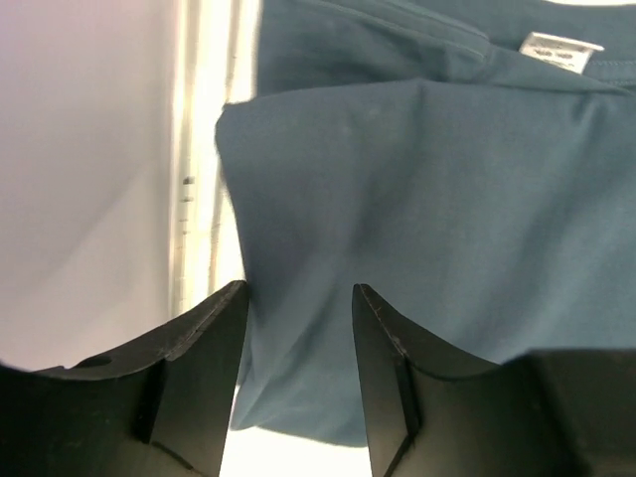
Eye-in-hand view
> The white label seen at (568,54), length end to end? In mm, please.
Approximately 28 millimetres
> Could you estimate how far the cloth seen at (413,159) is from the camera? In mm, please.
Approximately 171 millimetres
